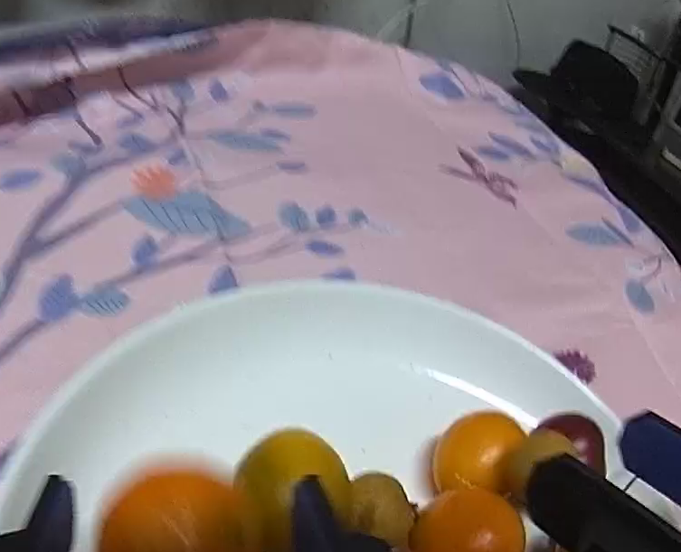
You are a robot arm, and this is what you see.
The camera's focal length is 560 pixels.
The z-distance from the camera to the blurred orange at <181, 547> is 11.1 centimetres.
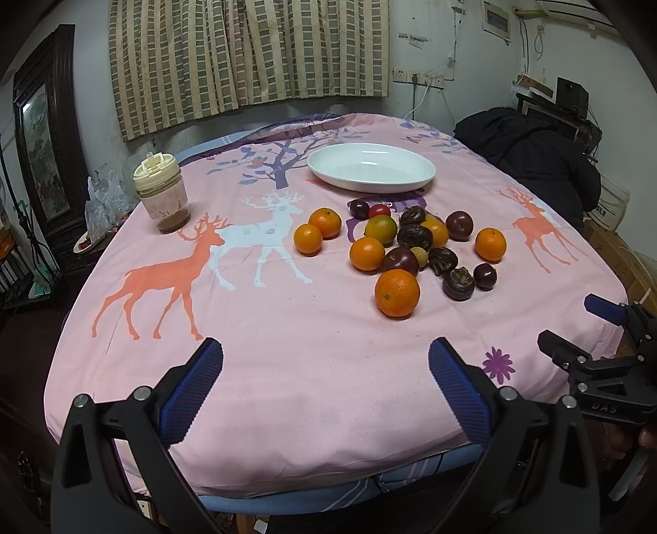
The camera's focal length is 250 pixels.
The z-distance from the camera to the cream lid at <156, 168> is 29.6 centimetres.
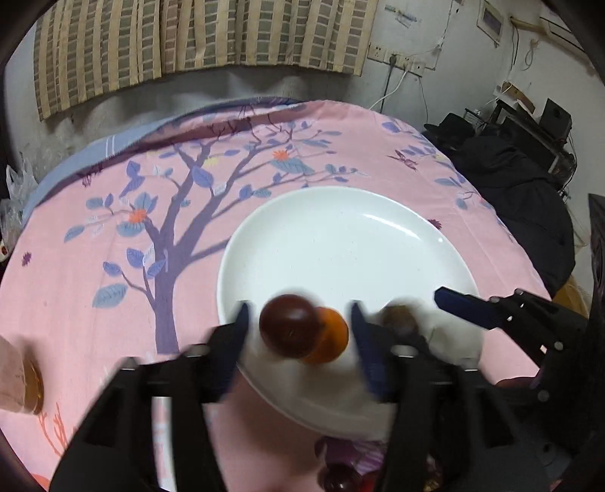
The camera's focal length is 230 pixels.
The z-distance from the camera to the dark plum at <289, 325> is 11.7 centimetres.
